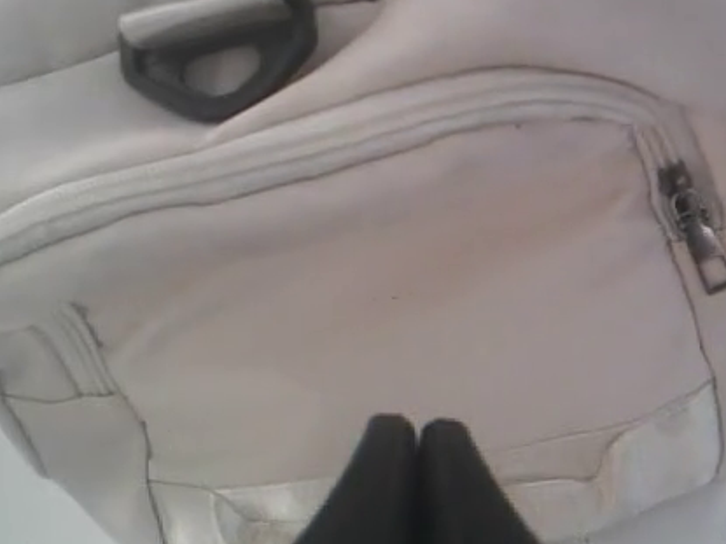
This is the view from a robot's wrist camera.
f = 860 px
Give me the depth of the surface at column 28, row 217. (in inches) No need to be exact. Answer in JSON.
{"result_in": 8}
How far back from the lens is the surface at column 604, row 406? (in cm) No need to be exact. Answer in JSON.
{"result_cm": 26}
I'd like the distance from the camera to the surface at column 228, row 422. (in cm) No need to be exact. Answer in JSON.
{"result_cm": 27}
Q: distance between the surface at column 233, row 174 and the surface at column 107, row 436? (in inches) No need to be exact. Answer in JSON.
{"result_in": 5}
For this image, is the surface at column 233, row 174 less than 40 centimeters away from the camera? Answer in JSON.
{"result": true}
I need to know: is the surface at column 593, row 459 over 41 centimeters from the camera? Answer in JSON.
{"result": false}
